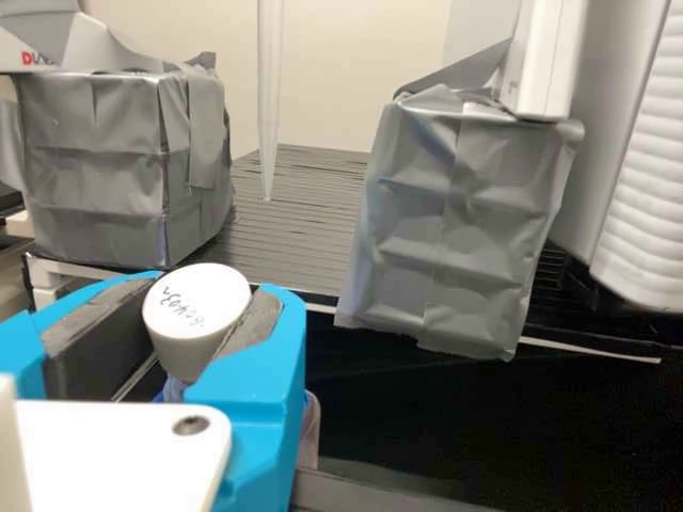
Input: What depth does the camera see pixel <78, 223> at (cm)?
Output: roughly 28.3 cm
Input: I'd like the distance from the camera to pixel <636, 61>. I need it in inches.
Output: roughly 8.0 in
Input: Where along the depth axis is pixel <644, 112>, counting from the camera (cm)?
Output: roughly 19.8 cm
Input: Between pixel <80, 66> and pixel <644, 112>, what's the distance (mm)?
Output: roughly 300 mm
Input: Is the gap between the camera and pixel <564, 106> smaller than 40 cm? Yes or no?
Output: yes
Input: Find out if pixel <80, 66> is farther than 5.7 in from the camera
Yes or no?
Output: yes
